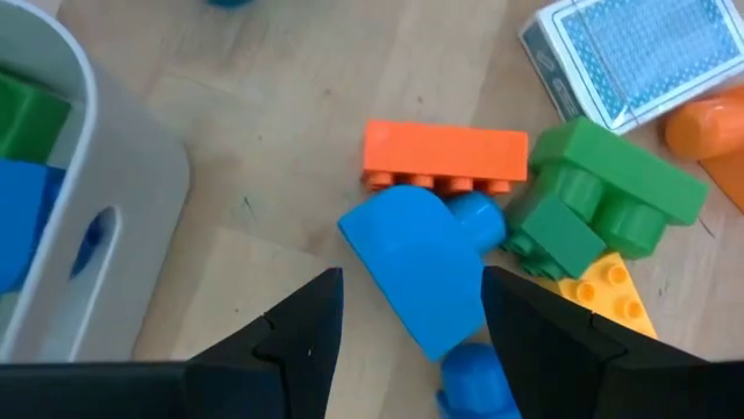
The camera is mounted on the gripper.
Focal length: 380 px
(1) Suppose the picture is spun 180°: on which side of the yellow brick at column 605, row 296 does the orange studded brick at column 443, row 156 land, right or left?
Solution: right
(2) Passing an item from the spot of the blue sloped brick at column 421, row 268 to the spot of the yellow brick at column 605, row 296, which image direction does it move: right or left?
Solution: right
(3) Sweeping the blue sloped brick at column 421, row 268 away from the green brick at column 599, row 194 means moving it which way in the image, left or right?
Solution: left
